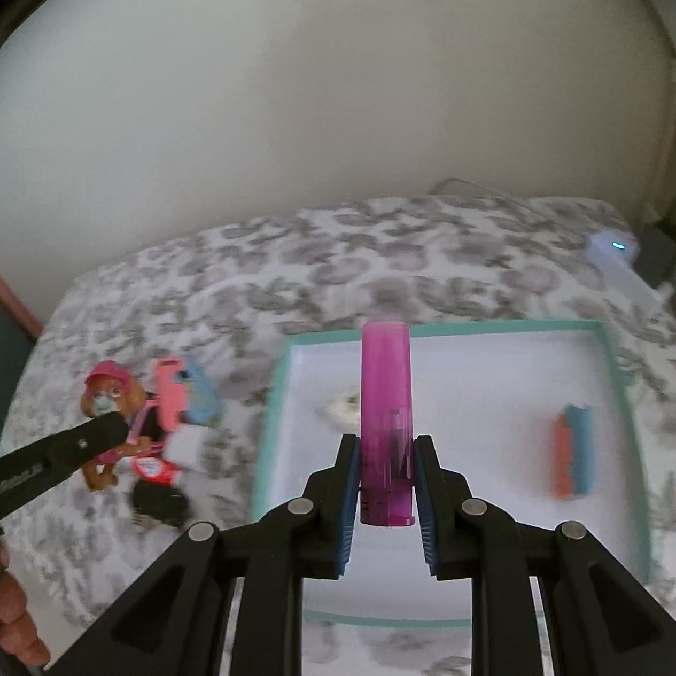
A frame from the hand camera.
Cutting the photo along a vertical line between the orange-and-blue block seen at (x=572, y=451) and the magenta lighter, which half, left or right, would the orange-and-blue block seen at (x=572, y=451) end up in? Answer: Right.
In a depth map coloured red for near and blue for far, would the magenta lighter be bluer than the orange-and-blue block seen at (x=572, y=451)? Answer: No.
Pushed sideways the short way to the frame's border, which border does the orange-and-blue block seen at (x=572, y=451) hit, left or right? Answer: Right.
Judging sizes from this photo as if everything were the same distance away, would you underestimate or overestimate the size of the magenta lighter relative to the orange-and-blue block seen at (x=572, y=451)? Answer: Overestimate.
